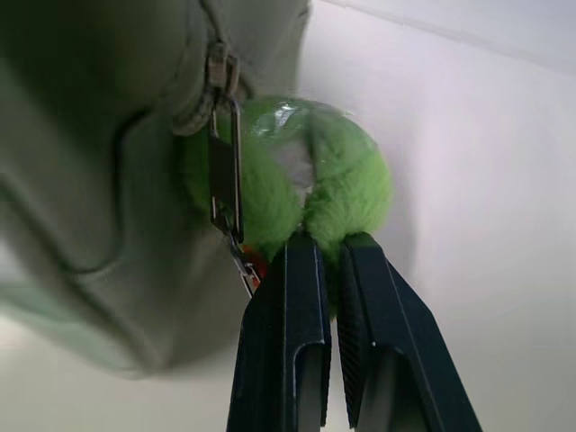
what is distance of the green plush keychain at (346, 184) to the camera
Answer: 3.6 inches.
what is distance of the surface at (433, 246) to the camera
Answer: 6.4 inches.
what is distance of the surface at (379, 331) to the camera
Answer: 2.4 inches.
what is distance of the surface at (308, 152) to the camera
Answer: 3.6 inches.
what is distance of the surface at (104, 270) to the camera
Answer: 2.8 inches.
